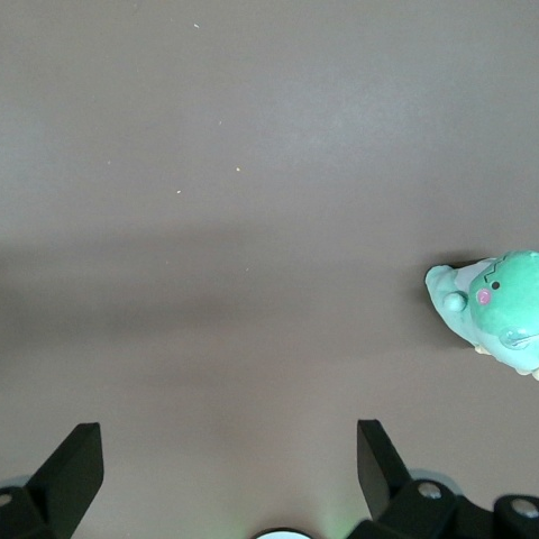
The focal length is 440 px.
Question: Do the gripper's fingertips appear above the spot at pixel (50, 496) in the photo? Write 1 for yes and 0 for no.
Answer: 1

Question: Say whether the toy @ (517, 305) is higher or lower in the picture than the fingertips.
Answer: higher

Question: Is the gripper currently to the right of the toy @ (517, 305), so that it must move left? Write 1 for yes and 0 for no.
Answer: 0

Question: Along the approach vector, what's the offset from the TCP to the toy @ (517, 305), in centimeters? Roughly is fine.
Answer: 25

